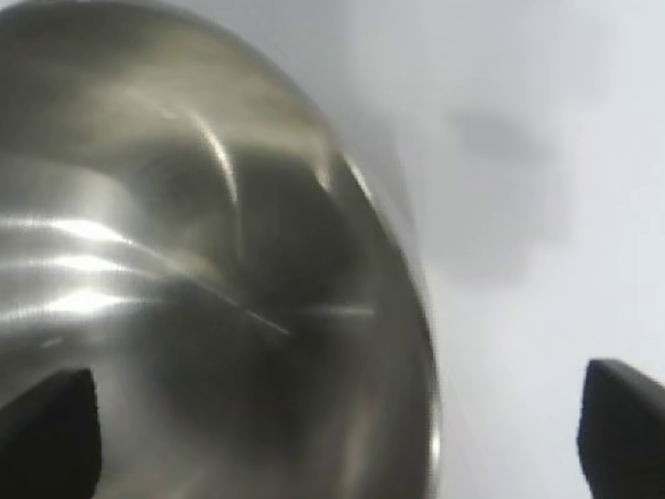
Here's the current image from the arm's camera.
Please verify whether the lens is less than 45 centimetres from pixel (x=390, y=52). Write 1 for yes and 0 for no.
1

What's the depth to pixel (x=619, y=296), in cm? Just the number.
21.5

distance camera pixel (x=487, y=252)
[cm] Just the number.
22.8

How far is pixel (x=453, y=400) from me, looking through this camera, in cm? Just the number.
23.7

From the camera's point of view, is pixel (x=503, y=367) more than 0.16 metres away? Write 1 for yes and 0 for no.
1

